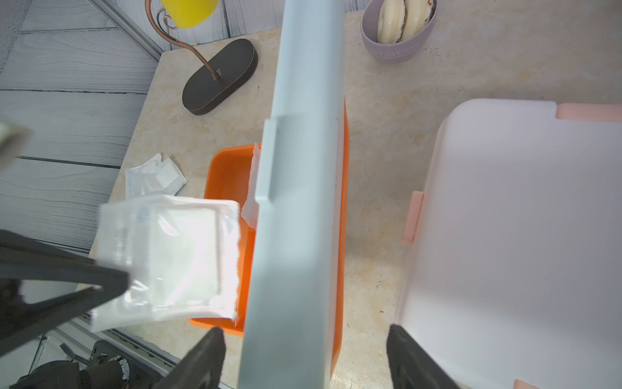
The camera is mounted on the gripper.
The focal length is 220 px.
* **farther from camera (the spot at pixel (171, 127) vs the spot at pixel (462, 255)):** The spot at pixel (171, 127)
* **range to the spot at pixel (93, 134):** 23.5 inches
* **the spot at pixel (246, 53) distance to camera:** 19.9 inches
* **the spot at pixel (131, 141) depth from viewpoint:** 24.3 inches
* **true distance the spot at pixel (246, 53) to the spot at pixel (467, 321):** 23.4 inches
* **distant one of the spot at pixel (467, 321), the spot at pixel (124, 146):** The spot at pixel (124, 146)
